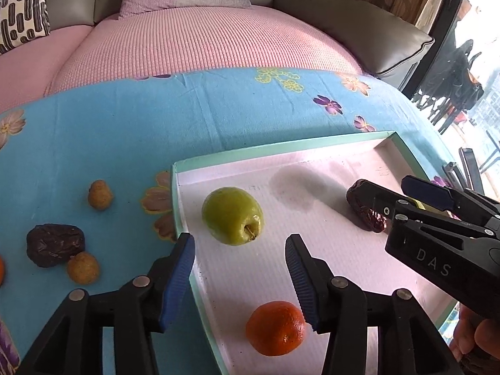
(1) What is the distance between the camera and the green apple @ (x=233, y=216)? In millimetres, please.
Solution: 136 millimetres
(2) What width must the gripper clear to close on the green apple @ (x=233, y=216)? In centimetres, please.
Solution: 3.5 centimetres
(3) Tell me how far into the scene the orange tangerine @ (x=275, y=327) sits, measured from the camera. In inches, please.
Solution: 4.3 inches
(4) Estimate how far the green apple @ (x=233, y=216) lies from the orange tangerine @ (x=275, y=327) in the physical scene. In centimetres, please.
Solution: 7.3 centimetres
